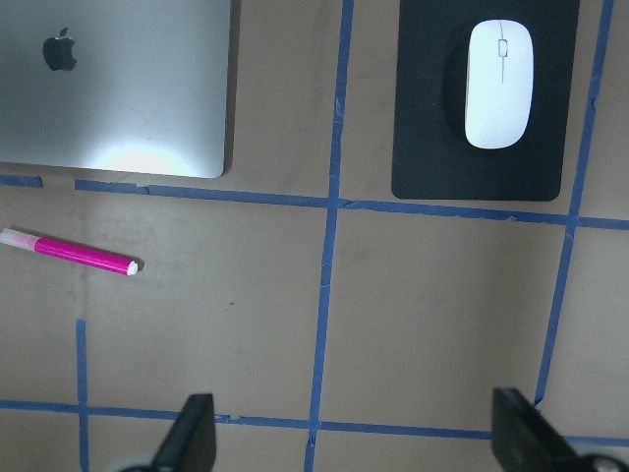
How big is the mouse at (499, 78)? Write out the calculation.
Real size ~ 11.3 cm
Opposite edges: (496, 148), (503, 20)
Size in the image = sqrt((503 - 496)**2 + (148 - 20)**2) = 128 px
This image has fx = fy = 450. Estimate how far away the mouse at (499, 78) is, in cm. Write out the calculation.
Depth = focal length * real size / size in the image = 450 * 11.3 / 128 = 39.7 cm
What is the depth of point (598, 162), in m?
0.441
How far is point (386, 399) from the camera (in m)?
0.485
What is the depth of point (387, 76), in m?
0.423
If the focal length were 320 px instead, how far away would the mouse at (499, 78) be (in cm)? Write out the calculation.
Depth = focal length * real size / size in the image = 320 * 11.3 / 128 = 28.2 cm
